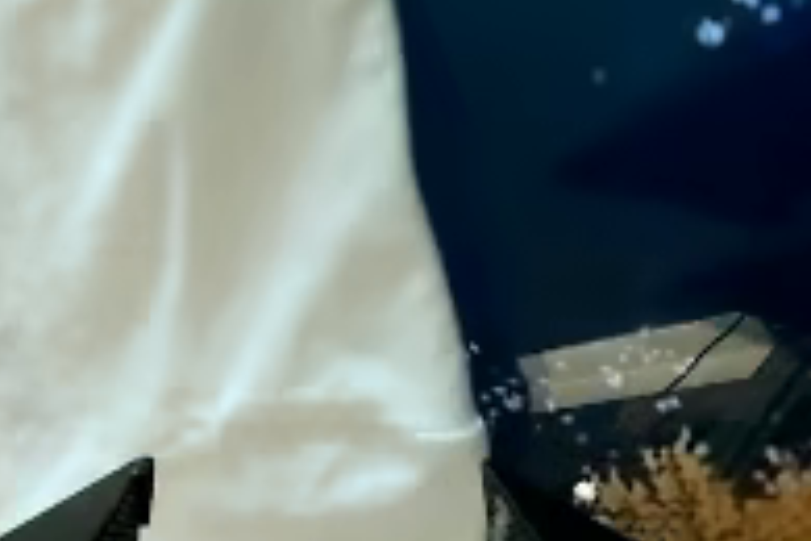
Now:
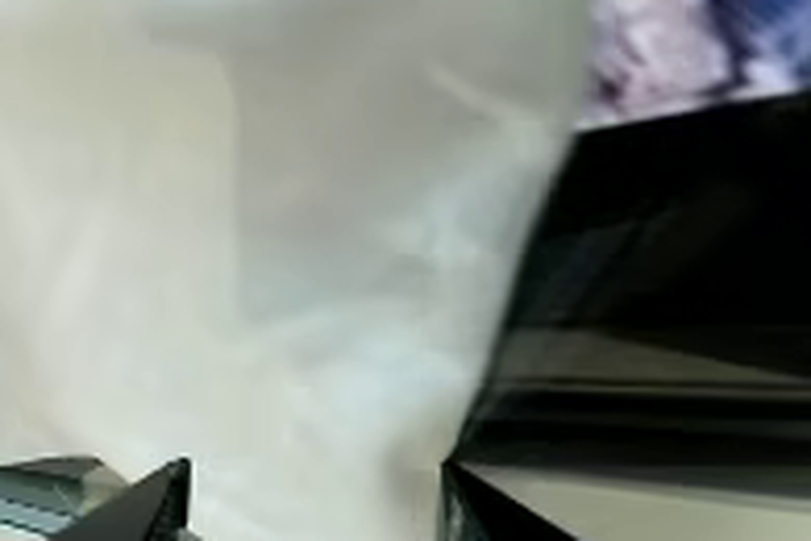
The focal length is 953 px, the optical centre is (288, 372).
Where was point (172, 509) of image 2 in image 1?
on the gripper
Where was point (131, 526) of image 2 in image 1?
on the gripper
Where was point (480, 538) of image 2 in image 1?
on the gripper
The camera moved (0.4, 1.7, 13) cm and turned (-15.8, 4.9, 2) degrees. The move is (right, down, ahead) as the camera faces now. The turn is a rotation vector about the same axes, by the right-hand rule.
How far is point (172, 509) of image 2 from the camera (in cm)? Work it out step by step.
Same point in image 1: it moves with the camera, so can't triangulate
Depth by eye: about 14.8 cm
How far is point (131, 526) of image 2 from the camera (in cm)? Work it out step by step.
Same point in image 1: it moves with the camera, so can't triangulate
Depth by eye: about 13.4 cm
